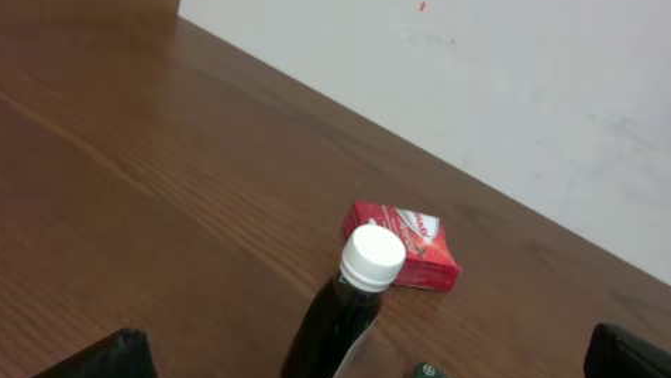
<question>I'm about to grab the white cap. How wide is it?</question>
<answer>2.9 centimeters.</answer>
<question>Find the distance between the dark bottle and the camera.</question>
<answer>22.9 centimeters.</answer>
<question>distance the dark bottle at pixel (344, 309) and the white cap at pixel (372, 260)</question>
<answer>3.2 centimeters.</answer>
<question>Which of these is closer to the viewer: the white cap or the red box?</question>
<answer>The white cap.</answer>
